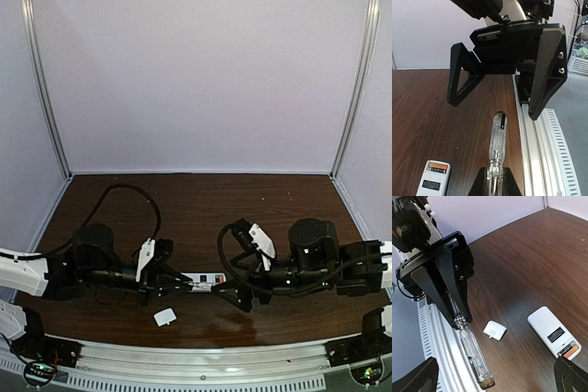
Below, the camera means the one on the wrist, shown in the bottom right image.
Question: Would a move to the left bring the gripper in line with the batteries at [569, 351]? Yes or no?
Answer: no

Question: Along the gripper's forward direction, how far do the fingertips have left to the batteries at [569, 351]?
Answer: ~10 cm

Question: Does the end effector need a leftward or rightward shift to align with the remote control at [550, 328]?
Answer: right

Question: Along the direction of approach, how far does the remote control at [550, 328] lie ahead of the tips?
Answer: ~15 cm

